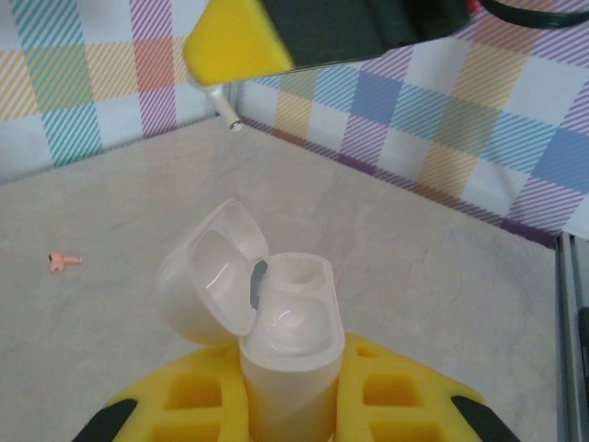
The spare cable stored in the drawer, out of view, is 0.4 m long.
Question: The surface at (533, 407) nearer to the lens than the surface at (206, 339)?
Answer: no

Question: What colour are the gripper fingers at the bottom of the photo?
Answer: Yellow.

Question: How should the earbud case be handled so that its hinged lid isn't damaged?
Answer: Grip the base gently, not the lid.

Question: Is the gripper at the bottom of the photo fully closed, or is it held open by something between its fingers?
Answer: It is held partly open by the case between its fingers.

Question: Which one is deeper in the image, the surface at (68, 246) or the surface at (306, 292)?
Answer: the surface at (68, 246)

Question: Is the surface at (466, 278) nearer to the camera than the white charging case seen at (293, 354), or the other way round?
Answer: the white charging case seen at (293, 354)

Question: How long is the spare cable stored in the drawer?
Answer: The spare cable is 0.4 m long.

